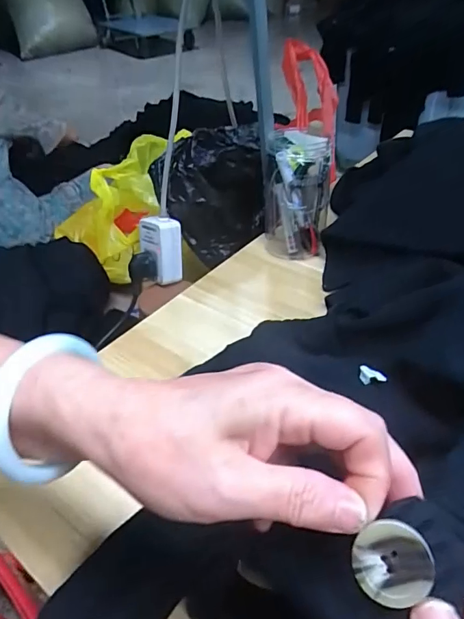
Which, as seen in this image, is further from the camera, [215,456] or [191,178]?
[191,178]

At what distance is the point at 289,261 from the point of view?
627mm

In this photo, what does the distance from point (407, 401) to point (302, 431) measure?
0.215m

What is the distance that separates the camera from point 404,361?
37.0 centimetres

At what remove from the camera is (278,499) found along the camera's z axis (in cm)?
16.1

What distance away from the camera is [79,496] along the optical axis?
0.377m

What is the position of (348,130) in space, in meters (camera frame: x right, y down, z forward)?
(0.581, -0.891, 2.328)

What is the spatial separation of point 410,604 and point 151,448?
0.330 ft

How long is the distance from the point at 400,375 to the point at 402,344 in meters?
0.030

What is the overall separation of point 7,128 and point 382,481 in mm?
1524

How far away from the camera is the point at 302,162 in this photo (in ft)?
1.875

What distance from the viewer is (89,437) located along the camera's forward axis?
176mm

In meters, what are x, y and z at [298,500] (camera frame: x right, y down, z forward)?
(0.023, 0.066, 0.163)

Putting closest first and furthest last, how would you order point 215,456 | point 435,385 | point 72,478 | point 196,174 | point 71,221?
point 215,456, point 435,385, point 72,478, point 196,174, point 71,221

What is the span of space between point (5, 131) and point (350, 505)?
1.523 metres

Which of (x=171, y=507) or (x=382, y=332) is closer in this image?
(x=171, y=507)

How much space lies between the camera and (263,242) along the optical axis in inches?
26.24

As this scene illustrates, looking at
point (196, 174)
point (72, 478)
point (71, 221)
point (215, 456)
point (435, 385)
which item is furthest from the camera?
point (71, 221)

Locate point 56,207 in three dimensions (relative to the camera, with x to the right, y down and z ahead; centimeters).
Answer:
(-58.8, -34.0, 156.7)

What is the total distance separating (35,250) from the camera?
0.893 metres

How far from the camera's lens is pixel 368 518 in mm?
166

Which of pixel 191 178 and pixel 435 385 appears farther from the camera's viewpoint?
pixel 191 178

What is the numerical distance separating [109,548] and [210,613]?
0.270 feet
